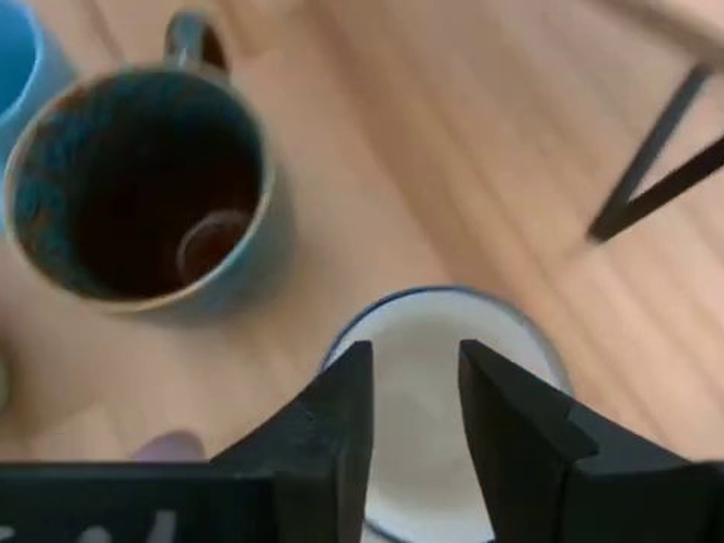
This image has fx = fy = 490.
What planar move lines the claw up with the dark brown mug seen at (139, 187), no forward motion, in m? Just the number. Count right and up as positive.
-0.122, 0.013

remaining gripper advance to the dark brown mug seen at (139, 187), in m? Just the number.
0.134

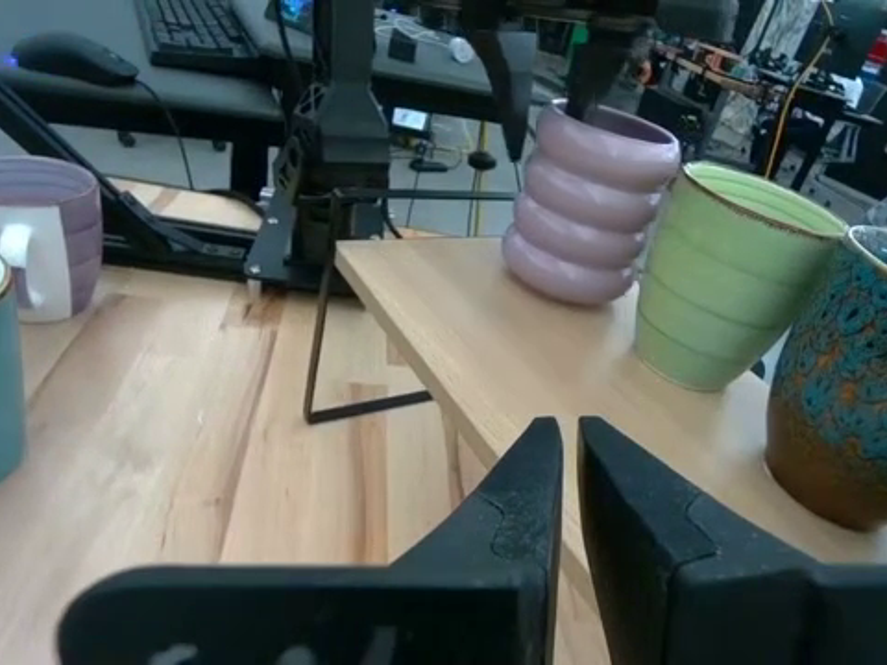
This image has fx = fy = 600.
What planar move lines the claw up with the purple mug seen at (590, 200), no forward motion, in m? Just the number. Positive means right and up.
0.031, 0.008

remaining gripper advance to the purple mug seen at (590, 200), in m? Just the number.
0.247

